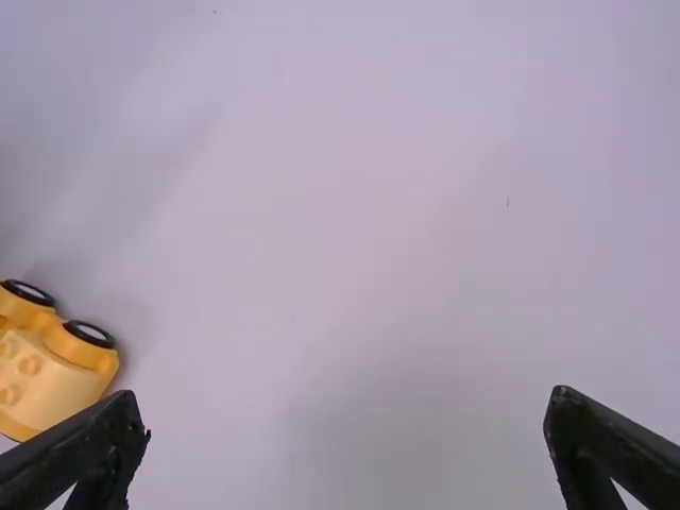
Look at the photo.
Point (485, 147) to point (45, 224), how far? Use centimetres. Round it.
28
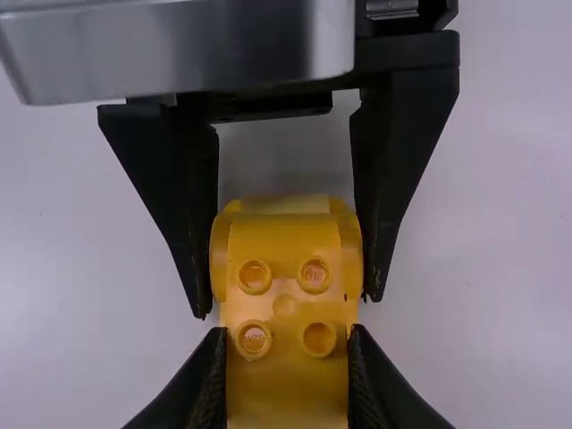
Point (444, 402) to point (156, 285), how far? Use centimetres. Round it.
12
